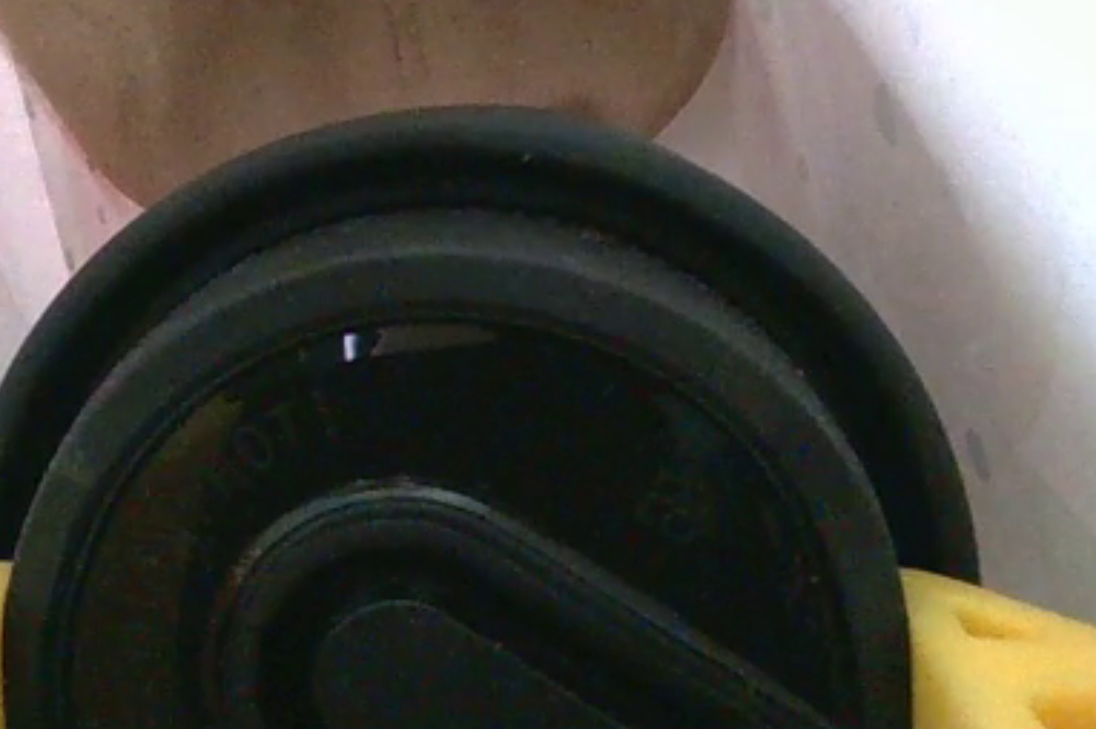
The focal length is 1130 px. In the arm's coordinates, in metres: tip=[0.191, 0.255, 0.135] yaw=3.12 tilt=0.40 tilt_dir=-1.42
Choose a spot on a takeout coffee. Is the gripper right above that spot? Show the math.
Takeout coffee: at (460, 515)
Spot straight below the gripper: (452, 636)
Offset right in the picture ~ 0.002 m
Offset up in the picture ~ 0.014 m
Picture right, in the arm's axes = (cos(yaw), sin(yaw)) = (cos(3.12), sin(3.12)) = (-1.000, 0.022)
Picture up, in the arm's axes = (-sin(yaw), cos(yaw)) = (-0.022, -1.000)
Move = offset right * picture right + offset up * picture up = 0.002 * (-1.000, 0.022) + 0.014 * (-0.022, -1.000) = (-0.002, -0.014) m
Goal = tip + move = (0.191, 0.255) + (-0.002, -0.014) = (0.189, 0.241) m
Length of the move = sqrt((-0.002)**2 + (-0.014)**2) = 0.014 m
Lined up (within 0.02 m)? 0.014 < 0.02, so yes
